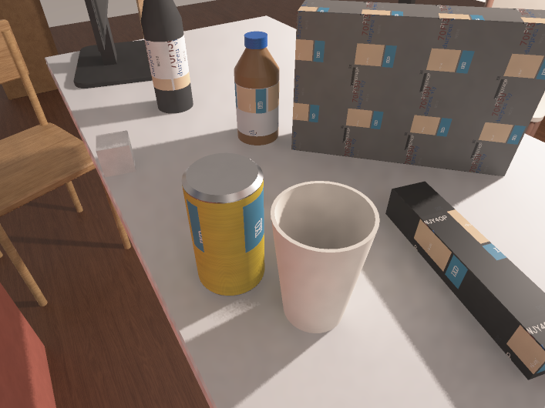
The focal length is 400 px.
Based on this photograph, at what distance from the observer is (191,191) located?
0.996 feet

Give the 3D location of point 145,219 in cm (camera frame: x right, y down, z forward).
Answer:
(-14.7, 1.8, 45.7)

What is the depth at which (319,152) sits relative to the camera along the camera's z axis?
1.849 feet

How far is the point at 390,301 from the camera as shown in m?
0.37

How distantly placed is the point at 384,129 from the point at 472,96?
0.10m

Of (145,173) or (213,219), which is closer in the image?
(213,219)

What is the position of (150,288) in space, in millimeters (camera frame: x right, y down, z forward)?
(-472, 327, 1522)

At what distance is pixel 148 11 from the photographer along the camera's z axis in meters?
0.56

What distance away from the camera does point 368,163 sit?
545 millimetres

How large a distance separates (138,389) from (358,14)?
4.002 ft

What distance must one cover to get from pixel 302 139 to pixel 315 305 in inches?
11.70

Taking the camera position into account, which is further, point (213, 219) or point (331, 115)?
point (331, 115)

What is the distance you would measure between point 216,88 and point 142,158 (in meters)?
0.24

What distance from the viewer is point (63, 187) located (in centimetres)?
200.9

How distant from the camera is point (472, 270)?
0.35 m

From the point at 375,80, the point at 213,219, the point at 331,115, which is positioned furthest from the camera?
the point at 331,115

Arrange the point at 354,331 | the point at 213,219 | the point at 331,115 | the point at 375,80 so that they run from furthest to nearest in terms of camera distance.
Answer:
the point at 331,115
the point at 375,80
the point at 354,331
the point at 213,219

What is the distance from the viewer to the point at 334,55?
47.4cm

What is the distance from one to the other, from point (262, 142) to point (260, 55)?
119 millimetres

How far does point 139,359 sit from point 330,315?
45.95 inches

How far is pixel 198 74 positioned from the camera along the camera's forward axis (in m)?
0.78

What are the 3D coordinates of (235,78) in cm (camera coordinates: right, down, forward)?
(-5.0, -16.8, 53.5)
